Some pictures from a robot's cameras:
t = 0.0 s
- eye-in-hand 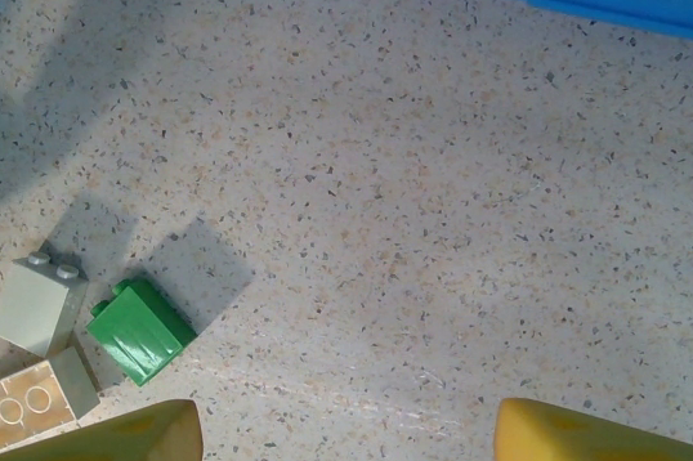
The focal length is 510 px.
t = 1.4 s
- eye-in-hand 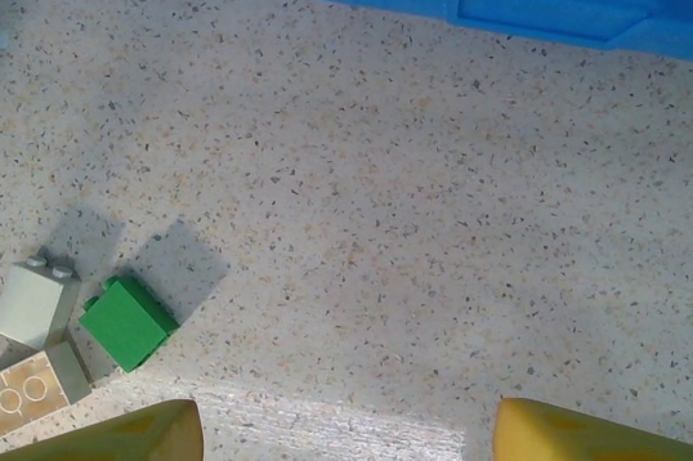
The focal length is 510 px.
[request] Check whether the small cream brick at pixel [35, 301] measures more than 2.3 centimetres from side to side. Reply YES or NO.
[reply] YES
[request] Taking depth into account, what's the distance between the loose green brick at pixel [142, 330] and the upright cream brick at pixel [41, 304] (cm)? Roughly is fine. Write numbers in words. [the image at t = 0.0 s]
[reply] five centimetres
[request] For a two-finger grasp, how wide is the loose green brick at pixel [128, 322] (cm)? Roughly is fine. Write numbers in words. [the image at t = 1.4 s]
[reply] four centimetres
